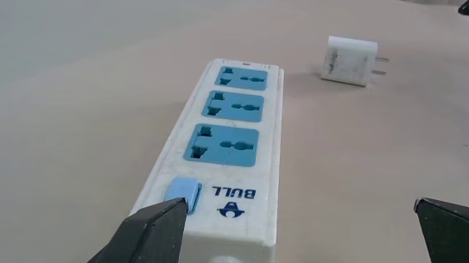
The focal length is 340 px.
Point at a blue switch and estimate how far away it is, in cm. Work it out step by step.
Pixel: (187, 188)
Edges: (169, 187), (198, 199)
Span in the image = sqrt((198 - 169)^2 + (199 - 187)^2) = 31 px
True span ≈ 1.2 cm
Distance = focal length * true span / span in the image = 340 * 1.2 / 31 = 13.2 cm
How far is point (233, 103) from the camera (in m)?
0.196
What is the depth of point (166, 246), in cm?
8.5
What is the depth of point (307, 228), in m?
0.174
